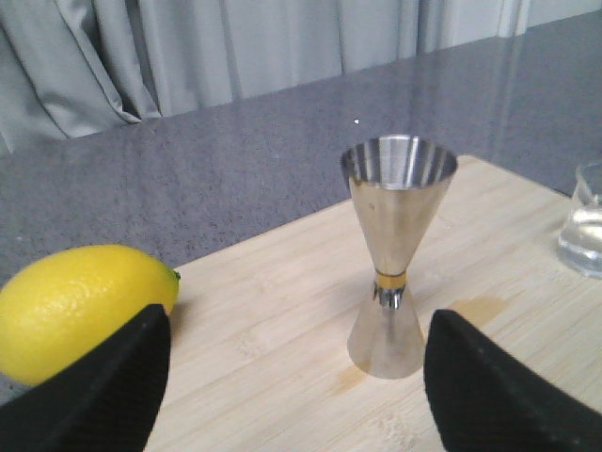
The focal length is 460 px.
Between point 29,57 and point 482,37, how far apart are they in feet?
2.397

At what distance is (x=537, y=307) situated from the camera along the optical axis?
10.57 inches

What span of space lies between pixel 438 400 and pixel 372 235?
9.3 centimetres

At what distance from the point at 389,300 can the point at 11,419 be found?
0.576 ft

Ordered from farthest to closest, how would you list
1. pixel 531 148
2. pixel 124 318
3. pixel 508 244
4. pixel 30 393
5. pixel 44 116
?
pixel 44 116
pixel 531 148
pixel 508 244
pixel 124 318
pixel 30 393

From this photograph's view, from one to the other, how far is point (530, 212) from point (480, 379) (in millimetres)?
299

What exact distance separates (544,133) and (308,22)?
1.127 feet

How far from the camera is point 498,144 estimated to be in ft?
1.604

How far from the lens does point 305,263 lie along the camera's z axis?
0.313 metres

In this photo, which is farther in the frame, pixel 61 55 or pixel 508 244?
pixel 61 55

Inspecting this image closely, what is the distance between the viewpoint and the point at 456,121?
1.783 feet

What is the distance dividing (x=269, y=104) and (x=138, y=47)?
173mm

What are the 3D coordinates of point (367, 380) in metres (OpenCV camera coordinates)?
(0.033, 0.086, 0.232)

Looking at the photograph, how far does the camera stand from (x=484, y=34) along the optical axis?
0.855 m

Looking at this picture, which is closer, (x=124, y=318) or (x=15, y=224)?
(x=124, y=318)

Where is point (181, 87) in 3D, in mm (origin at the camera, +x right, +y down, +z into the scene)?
(-156, -155, 601)

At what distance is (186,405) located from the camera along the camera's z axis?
22.6cm

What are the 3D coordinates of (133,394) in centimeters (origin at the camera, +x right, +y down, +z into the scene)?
(-3.2, 3.5, 8.8)

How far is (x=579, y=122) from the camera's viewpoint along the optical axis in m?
0.524

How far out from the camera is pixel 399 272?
0.209 m

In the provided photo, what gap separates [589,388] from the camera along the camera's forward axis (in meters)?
0.222

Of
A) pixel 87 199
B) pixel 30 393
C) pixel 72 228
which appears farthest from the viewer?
pixel 87 199

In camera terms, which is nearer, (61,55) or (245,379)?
(245,379)
